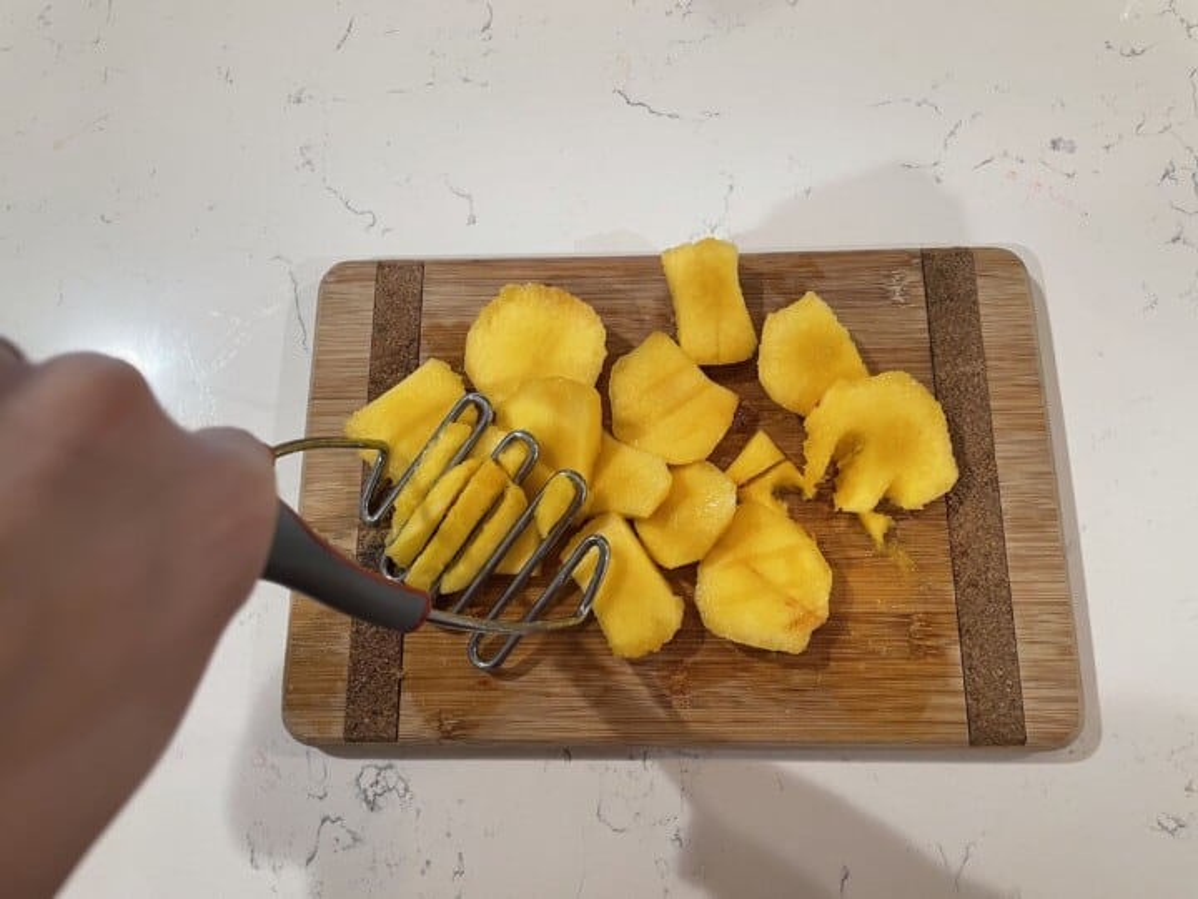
Input: ok so the bamboo cutting board located at 702,683 and the masher handle located at 338,578, which one is further away from the camera in this shot
a: the masher handle
b: the bamboo cutting board
Output: b
Input: What's the camera's distance to the surface at 275,232?
a: 0.353 metres
b: 0.762 metres
Output: b
Input: From where the camera stands, is the dark cork board edge located at 974,503 or the stainless steel masher located at 420,606 closer?
a: the stainless steel masher
b: the dark cork board edge
Output: a
Input: Say which is more distant from the camera: the surface at 583,14 or the yellow peach chunk located at 881,443.
a: the yellow peach chunk located at 881,443
b: the surface at 583,14
Output: b
Input: Could you estimate how far the surface at 460,135 is from the camera?
a: 2.481 metres
b: 0.778 metres
c: 1.389 metres
d: 0.435 metres
Output: b
Input: Give the depth of the surface at 1000,736 relative to the camera.
a: 0.353 metres
b: 0.637 metres
c: 1.151 metres
Output: b
